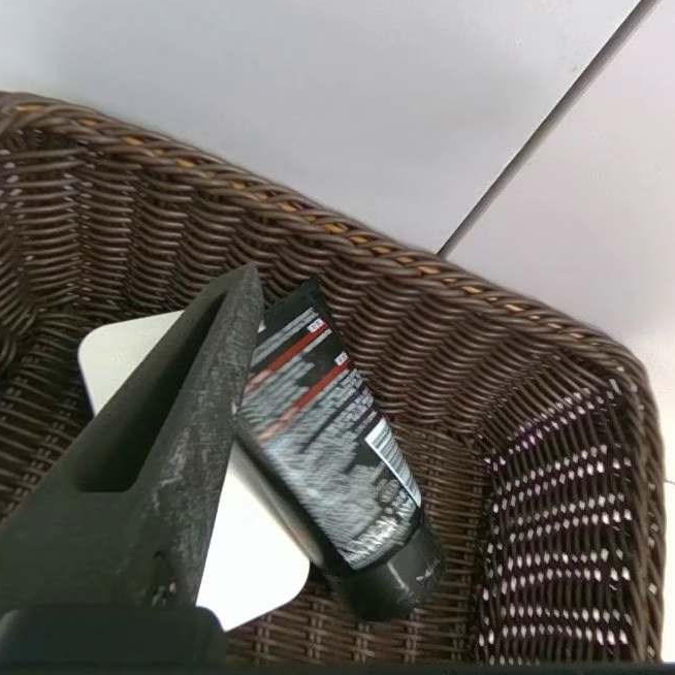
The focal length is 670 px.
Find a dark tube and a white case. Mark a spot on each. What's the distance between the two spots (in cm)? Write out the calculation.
Dark tube: pixel (332, 448), depth ~ 26.8 cm
White case: pixel (245, 551), depth ~ 24.8 cm
Gap in the image plane ~ 4.6 cm
Depth gap = 26.8 - 24.8 = 2.0 cm
Distance = sqrt(gap in the image plane**2 + depth gap**2) = sqrt(4.6**2 + 2.0**2) = 5.0 cm
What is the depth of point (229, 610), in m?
0.244
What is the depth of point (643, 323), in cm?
29.8
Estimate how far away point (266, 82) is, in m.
0.231
